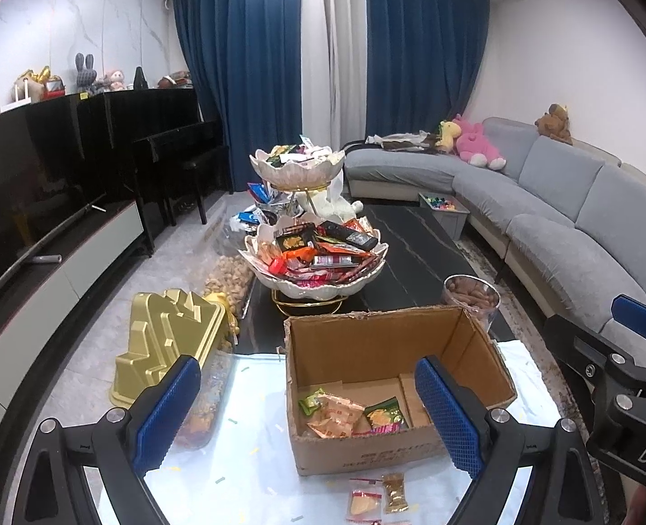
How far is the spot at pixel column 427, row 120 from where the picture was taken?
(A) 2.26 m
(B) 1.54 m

(A)

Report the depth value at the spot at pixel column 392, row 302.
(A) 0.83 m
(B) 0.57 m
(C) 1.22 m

(B)

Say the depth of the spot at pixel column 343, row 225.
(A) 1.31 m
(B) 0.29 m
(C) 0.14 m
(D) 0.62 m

(D)

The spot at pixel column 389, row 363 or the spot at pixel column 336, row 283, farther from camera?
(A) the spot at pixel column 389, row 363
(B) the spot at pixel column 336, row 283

(B)

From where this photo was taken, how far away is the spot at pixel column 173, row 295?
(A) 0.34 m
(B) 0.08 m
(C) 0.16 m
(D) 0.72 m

(A)

